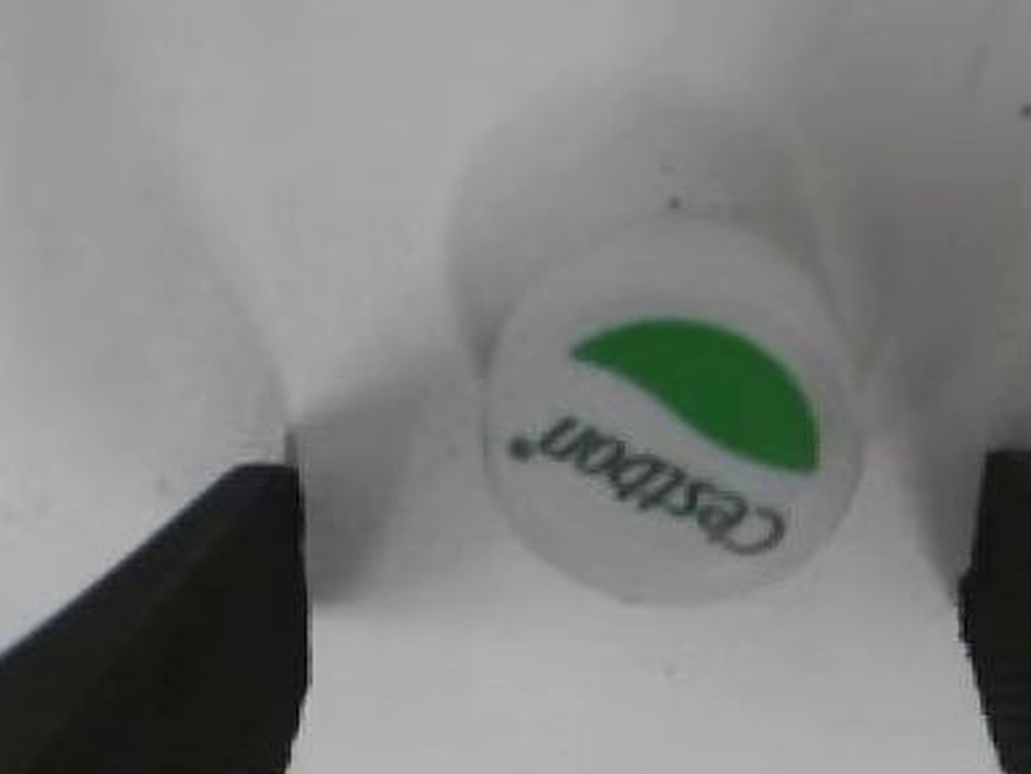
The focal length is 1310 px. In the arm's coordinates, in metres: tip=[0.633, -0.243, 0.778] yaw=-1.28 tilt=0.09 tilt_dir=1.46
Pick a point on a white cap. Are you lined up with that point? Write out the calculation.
White cap: at (671, 409)
Going straight down, the gripper lands at: (648, 562)
Gap right in the image ≈ 0.003 m
Gap up in the image ≈ 0.028 m
Image right, in the arm's axes = (cos(yaw), sin(yaw)) = (cos(-1.28), sin(-1.28)) = (0.287, -0.958)
Image up, in the arm's axes = (-sin(yaw), cos(yaw)) = (0.958, 0.287)
Move = gap right · image right + gap up · image up = 0.003 · (0.287, -0.958) + 0.028 · (0.958, 0.287) = (0.028, 0.005) m
New position = tip + move = (0.633, -0.243) + (0.028, 0.005) = (0.661, -0.238) m
Length of the move = √(0.028² + 0.005²) = 0.028 m
Lined up (within 0.02 m)? 0.028 ≥ 0.02, so no
